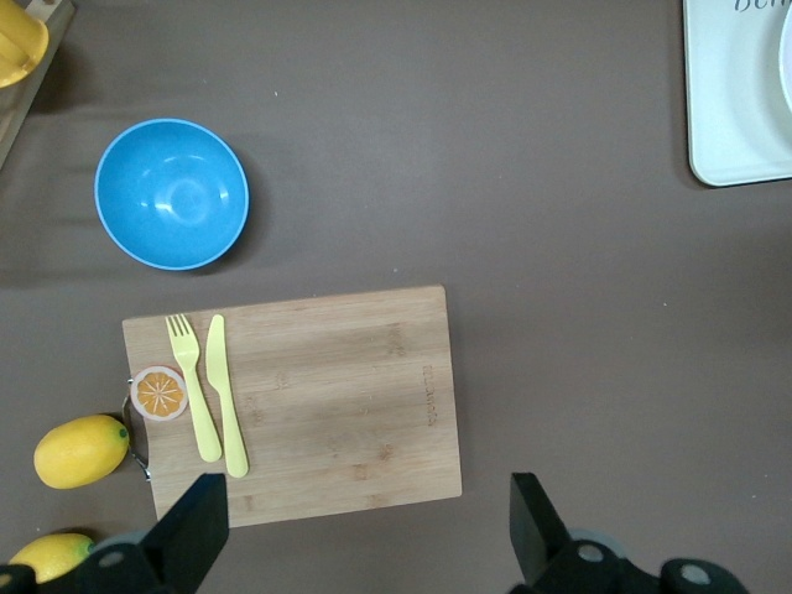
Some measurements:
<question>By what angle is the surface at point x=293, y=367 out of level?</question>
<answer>About 0°</answer>
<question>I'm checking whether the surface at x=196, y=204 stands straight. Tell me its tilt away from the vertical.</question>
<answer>About 89°</answer>
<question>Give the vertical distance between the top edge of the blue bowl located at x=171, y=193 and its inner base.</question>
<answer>About 1.6 inches</answer>
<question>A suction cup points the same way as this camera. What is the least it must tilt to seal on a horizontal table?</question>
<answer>About 8°</answer>
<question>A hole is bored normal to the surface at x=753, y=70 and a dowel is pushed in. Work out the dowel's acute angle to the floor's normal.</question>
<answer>About 1°</answer>
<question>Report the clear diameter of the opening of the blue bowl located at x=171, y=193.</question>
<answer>About 4.9 inches</answer>
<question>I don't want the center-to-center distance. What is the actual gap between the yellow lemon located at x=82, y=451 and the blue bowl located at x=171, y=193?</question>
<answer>About 6.3 inches</answer>
